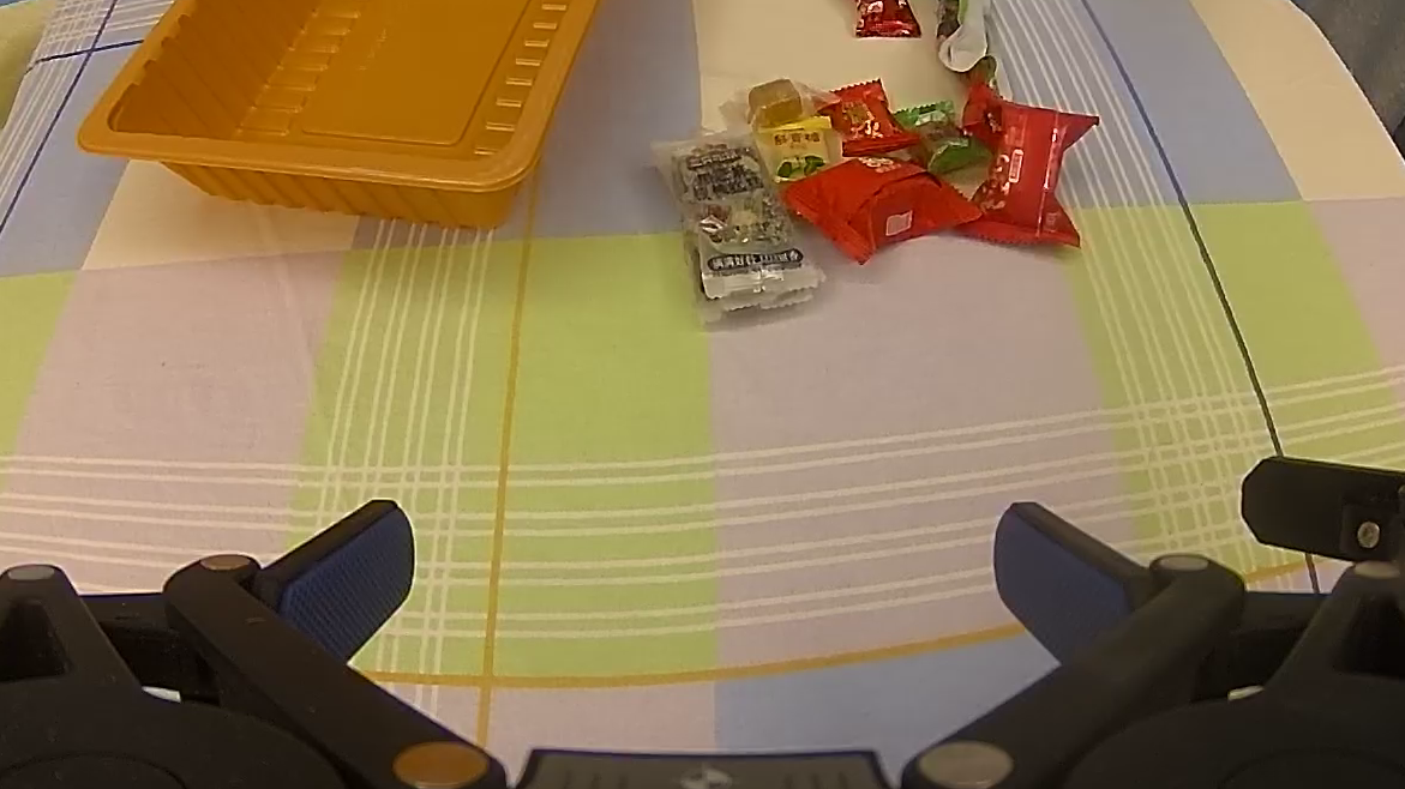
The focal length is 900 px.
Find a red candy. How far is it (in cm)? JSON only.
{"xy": [870, 202], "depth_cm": 33.4}
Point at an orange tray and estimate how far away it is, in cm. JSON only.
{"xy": [370, 50], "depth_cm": 42.7}
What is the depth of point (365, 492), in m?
0.293
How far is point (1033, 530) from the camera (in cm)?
11.9
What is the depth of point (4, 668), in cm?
6.6
